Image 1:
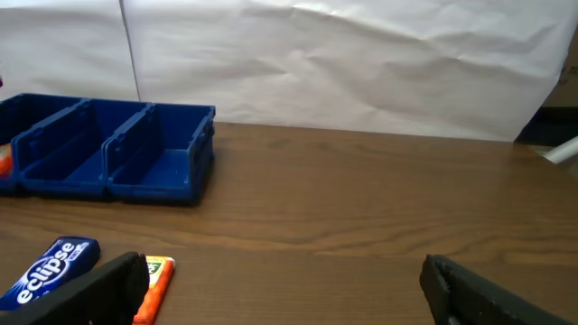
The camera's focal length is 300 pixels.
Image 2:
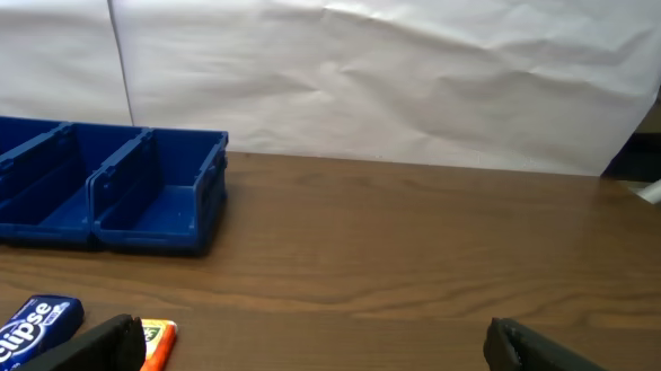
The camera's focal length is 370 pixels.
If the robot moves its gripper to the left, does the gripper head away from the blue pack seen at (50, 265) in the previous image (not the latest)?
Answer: No.
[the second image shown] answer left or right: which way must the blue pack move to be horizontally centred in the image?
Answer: right
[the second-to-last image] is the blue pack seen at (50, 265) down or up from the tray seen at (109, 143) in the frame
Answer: down
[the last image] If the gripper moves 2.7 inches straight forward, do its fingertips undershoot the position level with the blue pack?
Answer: Yes.
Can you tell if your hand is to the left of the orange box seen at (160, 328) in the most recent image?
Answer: No.
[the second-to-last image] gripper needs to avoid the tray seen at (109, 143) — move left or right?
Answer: right
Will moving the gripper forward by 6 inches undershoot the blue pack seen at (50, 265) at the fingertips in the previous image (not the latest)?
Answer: No.
